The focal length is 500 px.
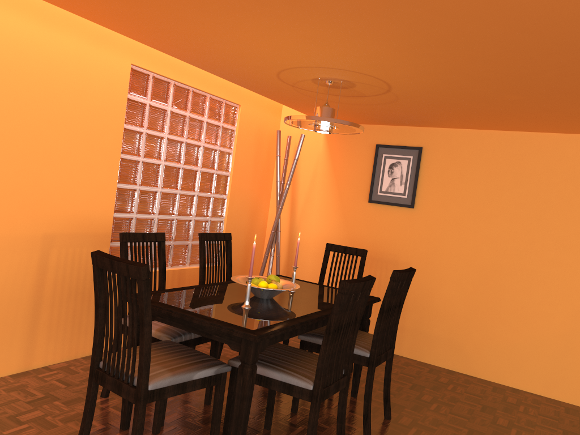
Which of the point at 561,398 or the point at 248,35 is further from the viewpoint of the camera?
the point at 561,398

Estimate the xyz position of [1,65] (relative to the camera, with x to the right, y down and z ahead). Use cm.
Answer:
(-131, -69, 229)

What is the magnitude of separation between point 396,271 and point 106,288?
1275mm

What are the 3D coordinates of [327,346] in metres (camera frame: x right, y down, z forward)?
(0.14, 0.47, 1.84)

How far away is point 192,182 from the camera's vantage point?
11.5 feet

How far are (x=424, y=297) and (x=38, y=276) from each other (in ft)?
8.37

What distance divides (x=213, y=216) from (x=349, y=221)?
108cm

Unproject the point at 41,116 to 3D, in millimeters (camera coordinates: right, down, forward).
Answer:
(-1230, -499, 2481)

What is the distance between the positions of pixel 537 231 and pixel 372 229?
116cm

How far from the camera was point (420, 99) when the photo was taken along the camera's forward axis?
9.34 ft

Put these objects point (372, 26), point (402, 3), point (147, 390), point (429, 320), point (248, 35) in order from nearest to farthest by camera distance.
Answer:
point (402, 3)
point (147, 390)
point (372, 26)
point (248, 35)
point (429, 320)

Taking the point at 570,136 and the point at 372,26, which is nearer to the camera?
the point at 372,26

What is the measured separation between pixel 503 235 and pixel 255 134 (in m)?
2.01

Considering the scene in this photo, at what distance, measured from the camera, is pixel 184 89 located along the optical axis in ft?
10.9

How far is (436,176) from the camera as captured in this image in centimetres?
367

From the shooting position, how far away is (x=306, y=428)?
2372mm

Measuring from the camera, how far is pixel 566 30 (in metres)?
1.59

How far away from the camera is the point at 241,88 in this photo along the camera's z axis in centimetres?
382

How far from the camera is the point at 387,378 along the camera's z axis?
2.59 meters

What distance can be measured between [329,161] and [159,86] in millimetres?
1541

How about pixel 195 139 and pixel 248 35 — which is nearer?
pixel 248 35

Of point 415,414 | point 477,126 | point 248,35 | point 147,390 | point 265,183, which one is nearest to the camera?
point 147,390

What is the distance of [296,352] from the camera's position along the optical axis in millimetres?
2156
